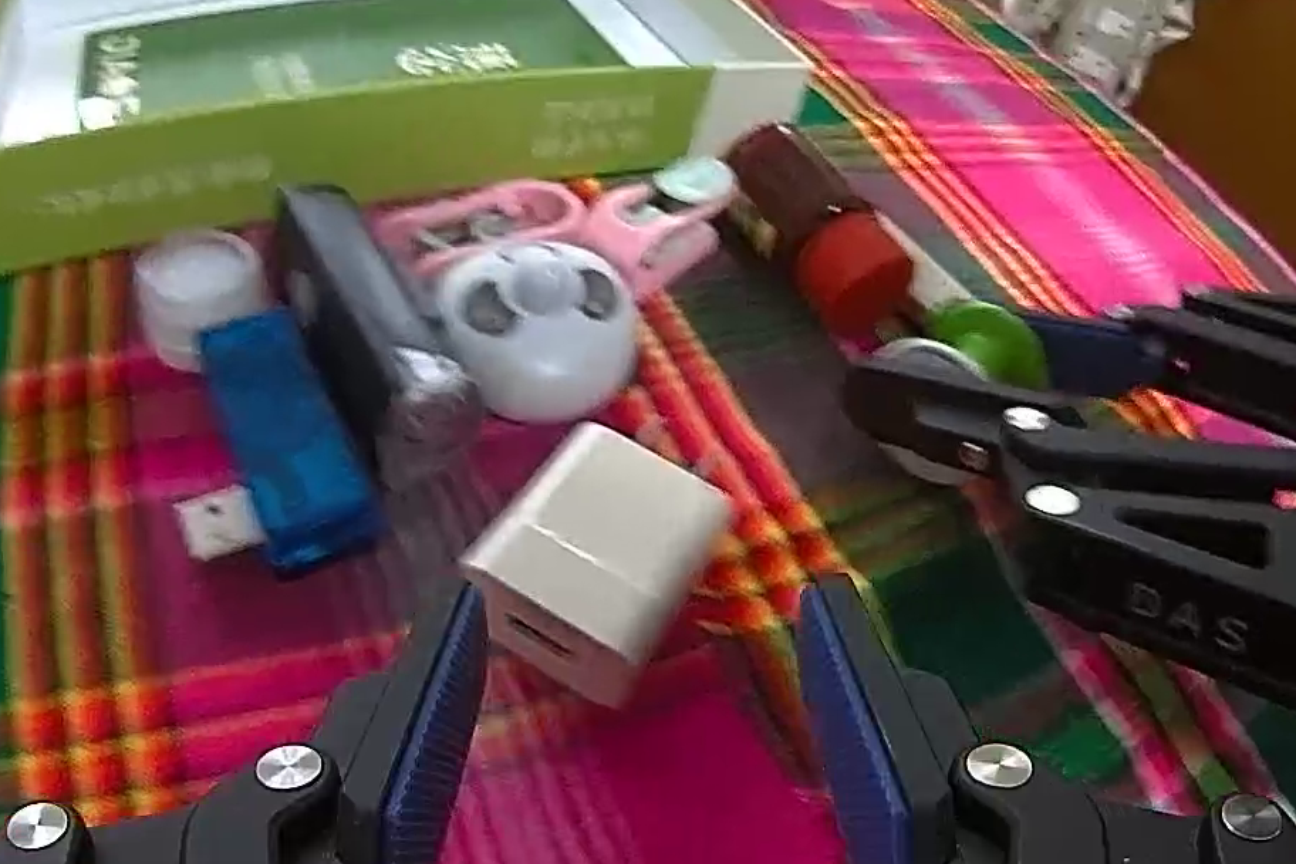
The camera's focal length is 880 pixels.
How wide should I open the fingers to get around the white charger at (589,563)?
3.2cm
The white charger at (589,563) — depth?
13.9cm
